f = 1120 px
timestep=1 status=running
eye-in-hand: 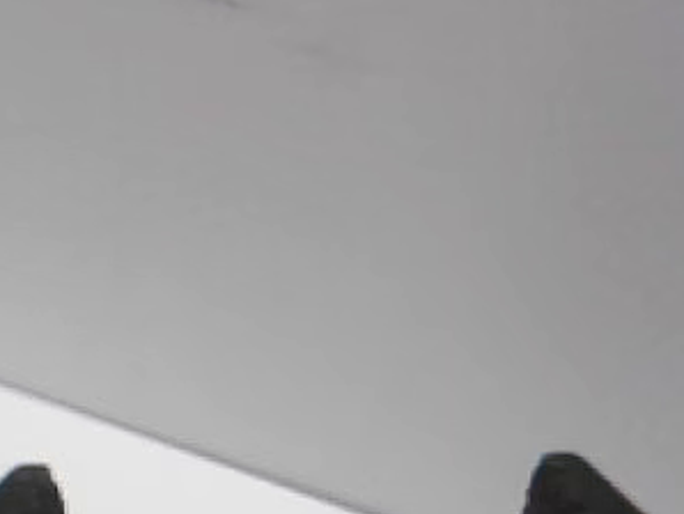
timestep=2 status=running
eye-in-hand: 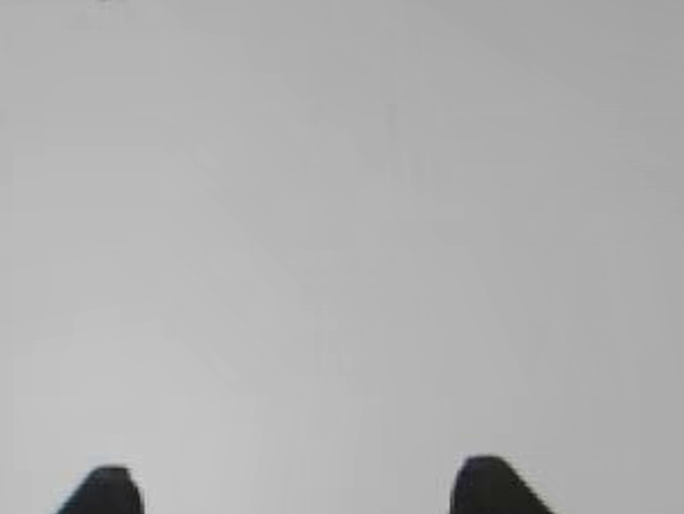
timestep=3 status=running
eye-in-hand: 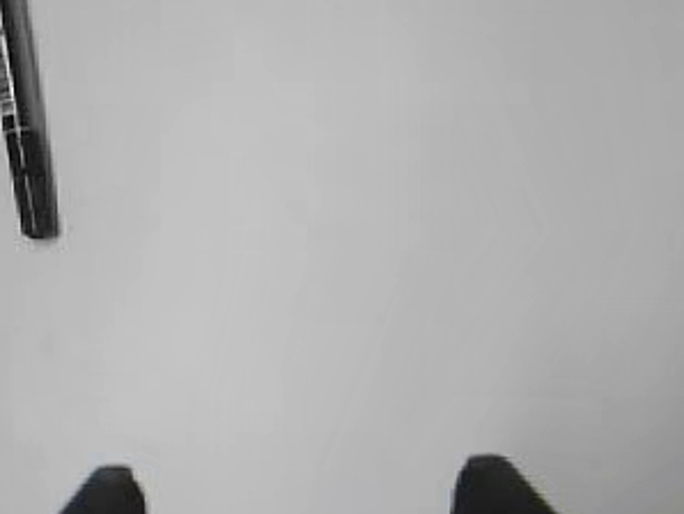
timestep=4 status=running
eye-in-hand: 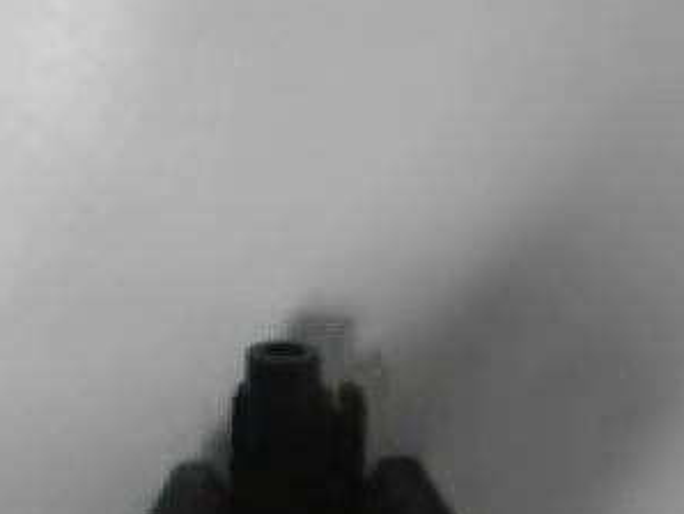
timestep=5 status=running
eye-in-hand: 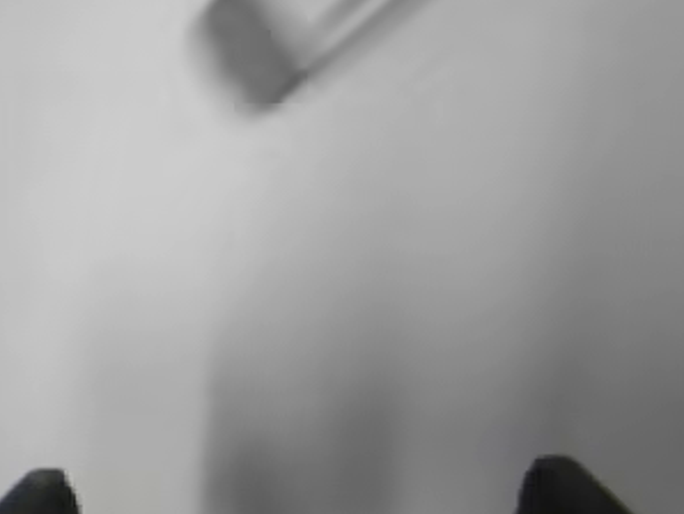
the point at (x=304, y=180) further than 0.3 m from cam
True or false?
false
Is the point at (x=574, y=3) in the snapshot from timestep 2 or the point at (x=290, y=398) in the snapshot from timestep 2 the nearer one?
The point at (x=290, y=398) in the snapshot from timestep 2 is closer to the camera.
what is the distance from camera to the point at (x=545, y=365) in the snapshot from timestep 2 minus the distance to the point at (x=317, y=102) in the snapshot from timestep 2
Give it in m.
Looks like -0.064 m.
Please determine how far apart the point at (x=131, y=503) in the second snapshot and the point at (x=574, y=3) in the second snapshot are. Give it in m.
Around 0.396 m.
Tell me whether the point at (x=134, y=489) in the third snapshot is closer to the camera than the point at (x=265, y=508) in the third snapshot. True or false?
true
